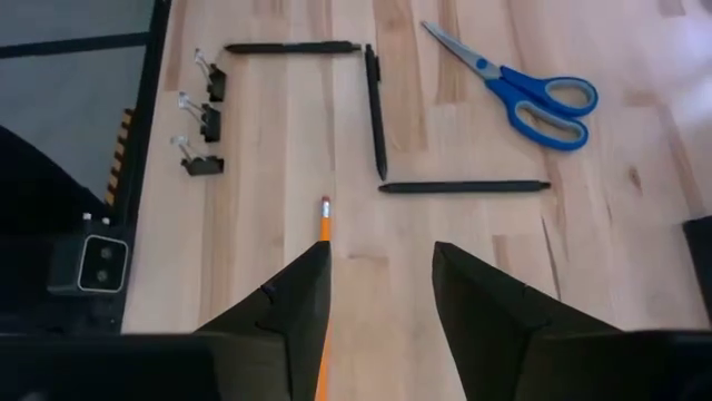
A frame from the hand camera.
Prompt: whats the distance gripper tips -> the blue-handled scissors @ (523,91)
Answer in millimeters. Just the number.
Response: 291

